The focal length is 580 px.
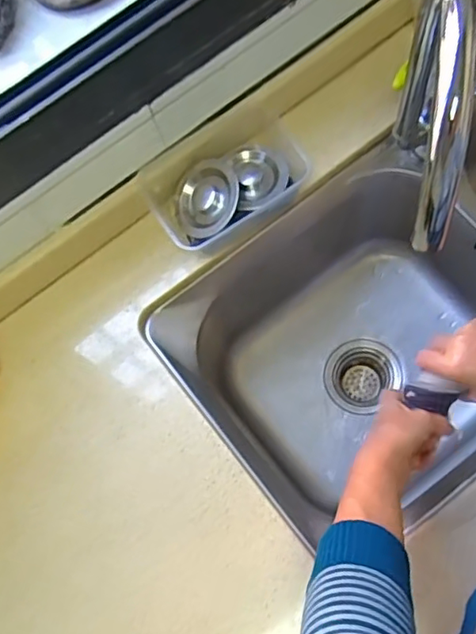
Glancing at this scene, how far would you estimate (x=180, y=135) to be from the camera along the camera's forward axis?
2.197 feet

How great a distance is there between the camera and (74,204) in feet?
2.15

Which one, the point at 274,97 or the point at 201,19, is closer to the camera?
the point at 201,19

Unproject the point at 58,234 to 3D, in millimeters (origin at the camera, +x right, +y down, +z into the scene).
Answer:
(-184, -77, 658)

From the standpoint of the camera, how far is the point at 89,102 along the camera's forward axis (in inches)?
22.55

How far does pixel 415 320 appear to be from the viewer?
821mm

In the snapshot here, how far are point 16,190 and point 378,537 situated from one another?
18.20 inches

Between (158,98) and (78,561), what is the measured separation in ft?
1.57

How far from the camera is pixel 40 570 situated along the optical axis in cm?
59.9

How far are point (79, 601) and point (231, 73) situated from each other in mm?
576

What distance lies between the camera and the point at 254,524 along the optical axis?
57.2 centimetres

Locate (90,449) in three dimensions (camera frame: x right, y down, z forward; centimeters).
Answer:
(-15.5, 15.1, 63.0)

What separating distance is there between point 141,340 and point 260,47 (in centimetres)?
33.2

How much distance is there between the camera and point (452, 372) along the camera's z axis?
53.2 centimetres

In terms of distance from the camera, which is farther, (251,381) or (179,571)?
(251,381)

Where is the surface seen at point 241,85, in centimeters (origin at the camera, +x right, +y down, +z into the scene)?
(1.2, -24.0, 67.4)

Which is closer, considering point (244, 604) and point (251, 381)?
point (244, 604)

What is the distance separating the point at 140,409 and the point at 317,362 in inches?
11.91

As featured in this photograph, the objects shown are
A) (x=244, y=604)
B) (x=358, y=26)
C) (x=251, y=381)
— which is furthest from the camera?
(x=251, y=381)

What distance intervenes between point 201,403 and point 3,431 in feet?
0.72

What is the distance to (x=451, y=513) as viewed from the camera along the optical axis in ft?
1.79

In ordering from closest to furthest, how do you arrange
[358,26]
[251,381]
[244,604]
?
[244,604] < [358,26] < [251,381]

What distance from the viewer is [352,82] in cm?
78.4
